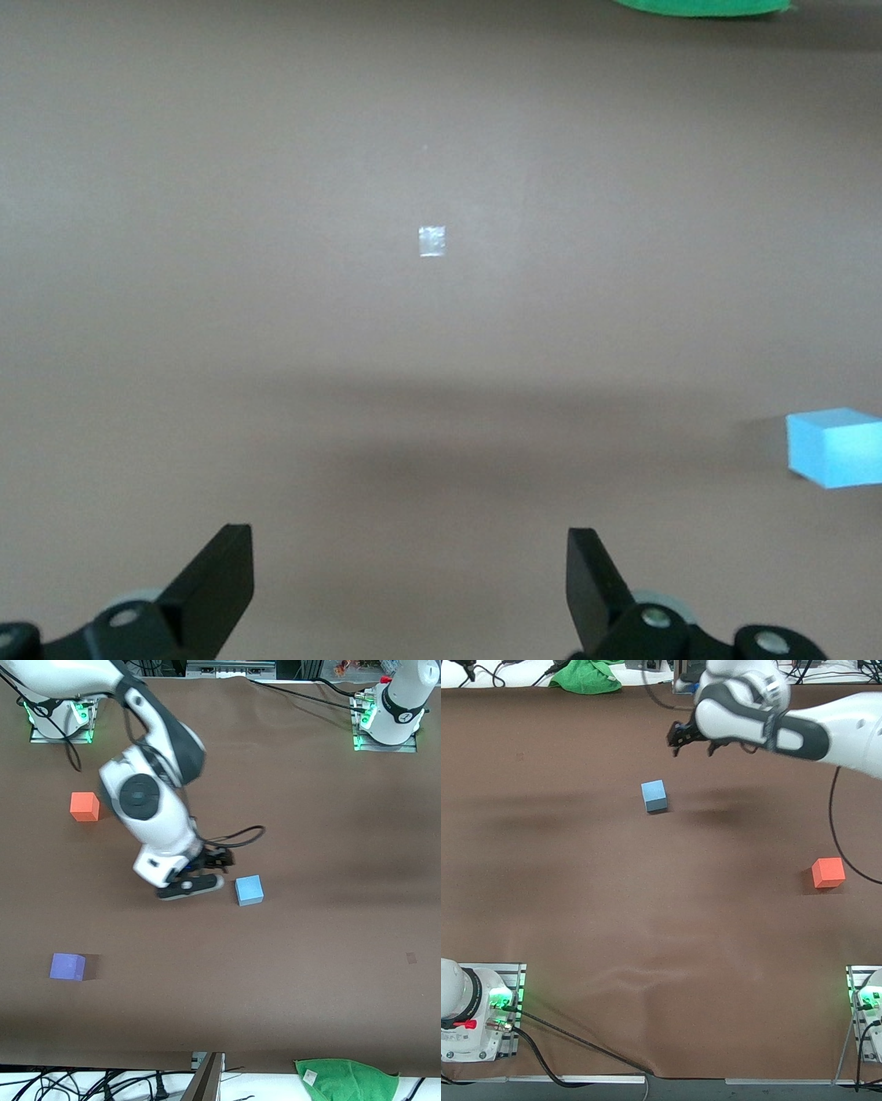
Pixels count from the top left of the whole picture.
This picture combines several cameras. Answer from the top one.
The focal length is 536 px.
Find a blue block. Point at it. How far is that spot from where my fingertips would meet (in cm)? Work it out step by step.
Where the fingertips would meet: at (411, 537), depth ≈ 16.4 cm
Blue block: at (837, 447), depth ≈ 51.7 cm
Forward = object depth − fingertip depth = 51.7 − 16.4 = 35.3 cm
Right of the fingertips ≈ 39.4 cm
Down from the fingertips ≈ 4.7 cm
Total distance = √(forward² + right² + down²) = √(35.3² + 39.4² + 4.7²) = 53.1 cm
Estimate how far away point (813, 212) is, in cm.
54.0
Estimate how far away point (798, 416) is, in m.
0.558
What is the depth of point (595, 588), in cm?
11.8
